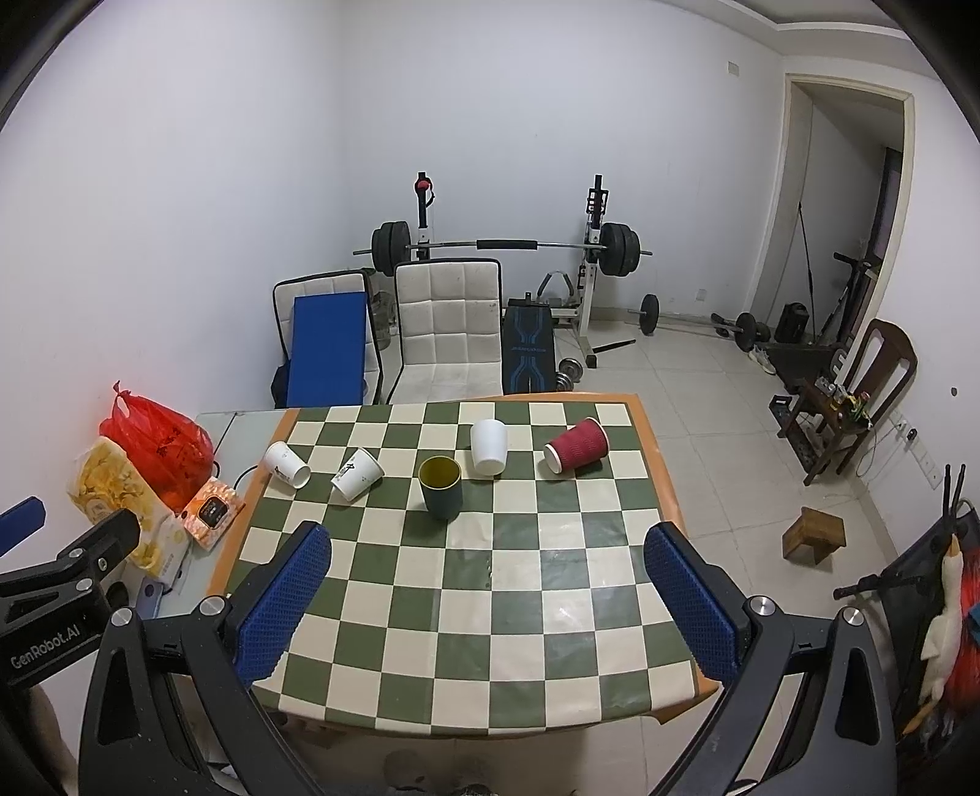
Let me know the depth of the cup located at (440, 476). In inches, please. Just the number.
24.0
What's the minimum gripper opening that fits around the cup located at (440, 476) (inches)? Just the number.
2.4
